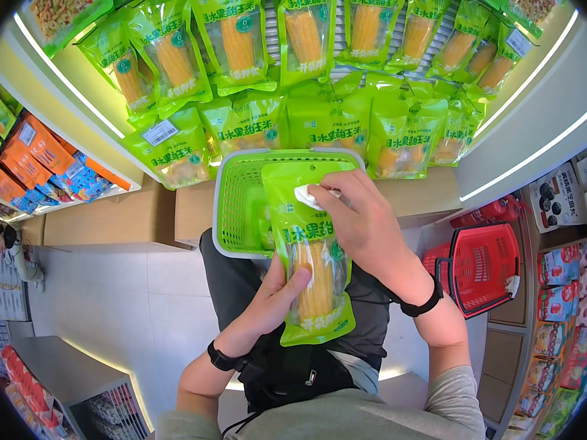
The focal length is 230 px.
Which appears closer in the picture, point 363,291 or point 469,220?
point 363,291

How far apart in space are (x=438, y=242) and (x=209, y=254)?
1306mm

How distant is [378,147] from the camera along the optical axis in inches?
21.93

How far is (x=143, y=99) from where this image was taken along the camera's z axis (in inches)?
13.93

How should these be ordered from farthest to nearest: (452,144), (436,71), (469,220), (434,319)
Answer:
(469,220) > (452,144) > (436,71) > (434,319)

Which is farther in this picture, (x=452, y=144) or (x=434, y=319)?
(x=452, y=144)

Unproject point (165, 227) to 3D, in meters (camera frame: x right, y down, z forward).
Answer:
(-0.522, 0.033, 0.812)

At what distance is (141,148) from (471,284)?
64.18 inches

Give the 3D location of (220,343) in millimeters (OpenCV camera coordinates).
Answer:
(-112, 190, 297)

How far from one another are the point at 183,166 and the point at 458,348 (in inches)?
29.80

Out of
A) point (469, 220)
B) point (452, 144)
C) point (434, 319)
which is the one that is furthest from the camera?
point (469, 220)

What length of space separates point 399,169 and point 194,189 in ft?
2.336

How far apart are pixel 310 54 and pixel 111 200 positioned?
101.4cm

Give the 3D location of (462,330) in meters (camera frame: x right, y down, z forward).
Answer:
(0.273, 0.183, 0.256)

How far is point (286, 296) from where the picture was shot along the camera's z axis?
0.270 metres

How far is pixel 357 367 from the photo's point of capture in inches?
15.73

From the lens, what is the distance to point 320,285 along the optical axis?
11.31 inches

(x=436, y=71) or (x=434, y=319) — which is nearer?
(x=434, y=319)

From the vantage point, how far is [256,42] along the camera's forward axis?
1.000 ft

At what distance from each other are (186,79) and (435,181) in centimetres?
88.1

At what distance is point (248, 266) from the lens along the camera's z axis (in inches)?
21.66

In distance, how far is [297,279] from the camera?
0.896 ft

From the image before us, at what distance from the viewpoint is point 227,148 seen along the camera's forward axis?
0.605 meters
